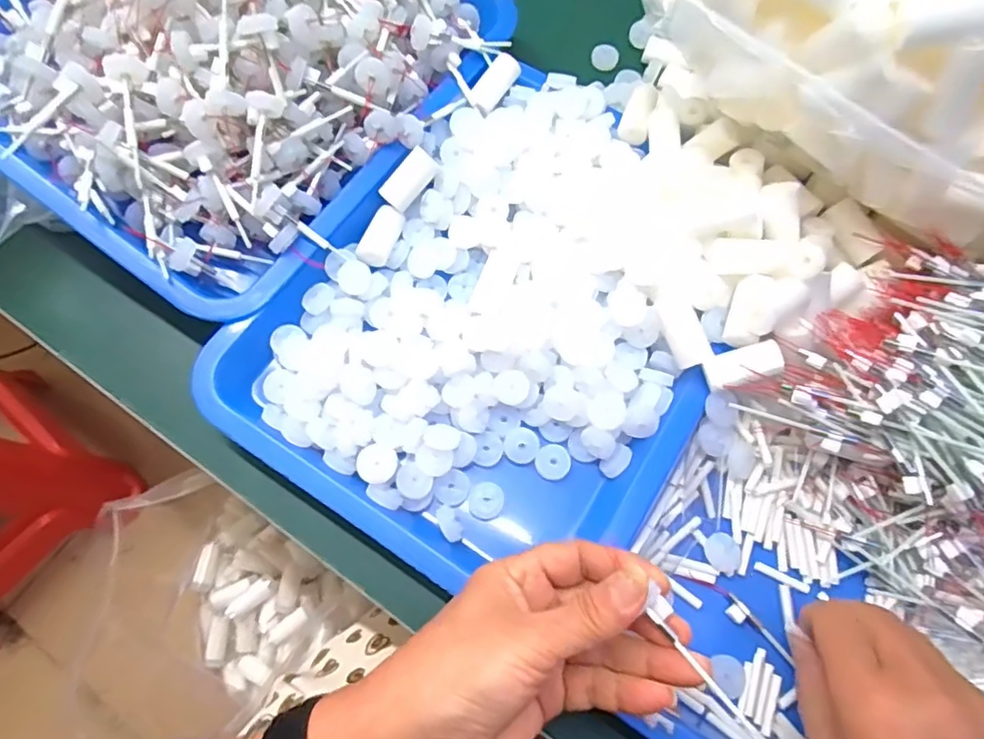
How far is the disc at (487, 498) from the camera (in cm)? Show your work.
Edges: (486, 481), (486, 521)
Physical span: about 2.3 cm
Apparent span = 521 - 481 = 40 px
Focal length: about 590 px
Depth = focal length * physical span / apparent span = 590 * 2.3 / 40 = 33.9 cm
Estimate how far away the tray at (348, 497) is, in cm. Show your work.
Edges: (241, 320), (628, 546)
Physical span: about 28.0 cm
Apparent span = sqrt((628 - 241)^2 + (546 - 320)^2) = 448 px
Depth = focal length * physical span / apparent span = 590 * 28.0 / 448 = 36.9 cm
